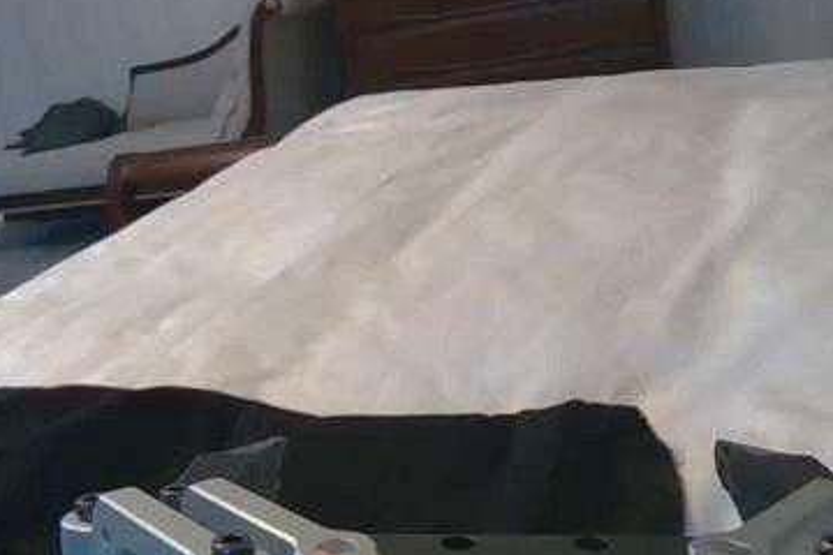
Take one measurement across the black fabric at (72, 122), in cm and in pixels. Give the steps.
Physical span ≈ 41.9 cm
Endpoints: (19, 134), (114, 113)
Span in pixels = √((114 − 19)² + (134 − 113)²) = 97 px
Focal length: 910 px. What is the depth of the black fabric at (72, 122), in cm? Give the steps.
Distance from the camera = focal length × physical span ÷ span in pixels = 910 × 41.9 ÷ 97 = 393.1 cm
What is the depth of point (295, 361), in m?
0.627
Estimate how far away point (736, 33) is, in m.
3.360
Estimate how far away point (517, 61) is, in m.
3.110
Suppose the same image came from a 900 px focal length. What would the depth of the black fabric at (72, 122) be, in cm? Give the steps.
Distance from the camera = focal length × physical span ÷ span in pixels = 900 × 41.9 ÷ 97 = 388.8 cm
